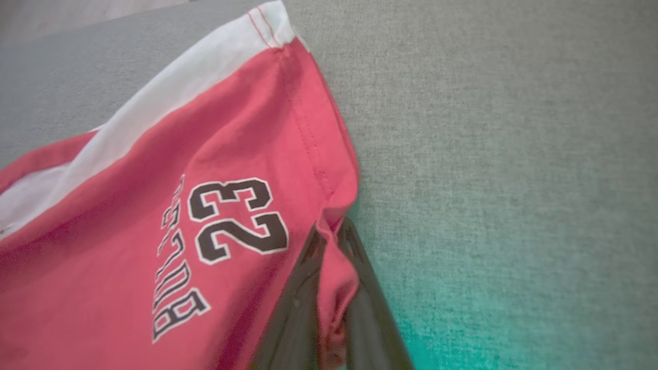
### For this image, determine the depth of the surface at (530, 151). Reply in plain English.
0.099 m from the camera.

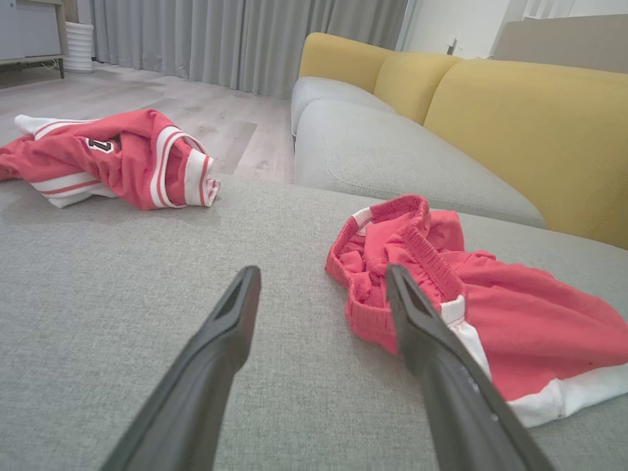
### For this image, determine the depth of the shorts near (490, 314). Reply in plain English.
0.226 m from the camera.

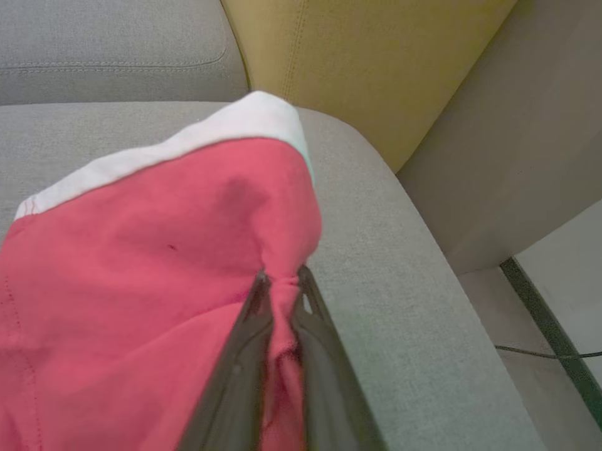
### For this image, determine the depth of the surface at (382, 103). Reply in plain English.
0.461 m from the camera.

